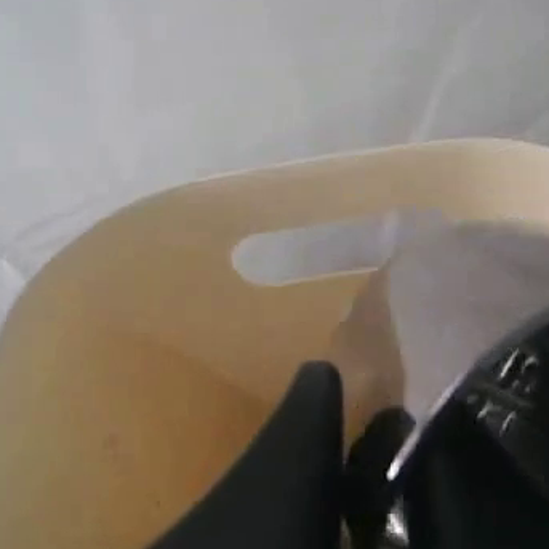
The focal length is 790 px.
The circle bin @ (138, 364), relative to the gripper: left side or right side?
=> left
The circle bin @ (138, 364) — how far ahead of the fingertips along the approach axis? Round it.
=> approx. 5in
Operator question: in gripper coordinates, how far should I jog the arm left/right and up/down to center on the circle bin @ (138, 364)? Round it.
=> 3in to the left, 3in down
